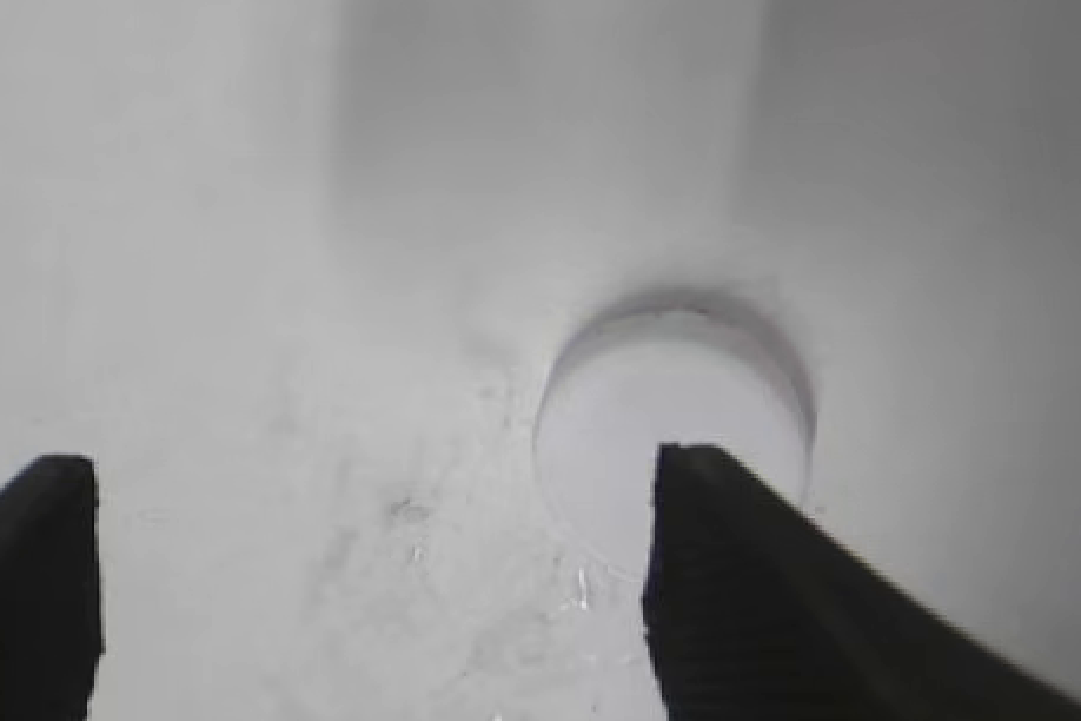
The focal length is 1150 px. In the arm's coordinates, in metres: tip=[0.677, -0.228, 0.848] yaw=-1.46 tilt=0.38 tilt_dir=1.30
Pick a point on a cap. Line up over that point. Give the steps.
Cap: pixel (674, 408)
Going straight down, the gripper lands at: (515, 340)
Offset right in the image ≈ 0.025 m
Offset up in the image ≈ -0.008 m
Image right, in the arm's axes = (cos(yaw), sin(yaw)) = (cos(-1.46), sin(-1.46)) = (0.111, -0.994)
Image up, in the arm's axes = (-sin(yaw), cos(yaw)) = (0.994, 0.111)
Move = offset right × image right + offset up × image up = 0.025 × (0.111, -0.994) + (-0.008) × (0.994, 0.111) = (-0.005, -0.026) m
New position = tip + move = (0.677, -0.228) + (-0.005, -0.026) = (0.672, -0.254) m
Distance to move = √((-0.005)² + (-0.026)²) = 0.026 m
Lined up to begin with (within 0.02 m)? 0.026 ≥ 0.02, so no
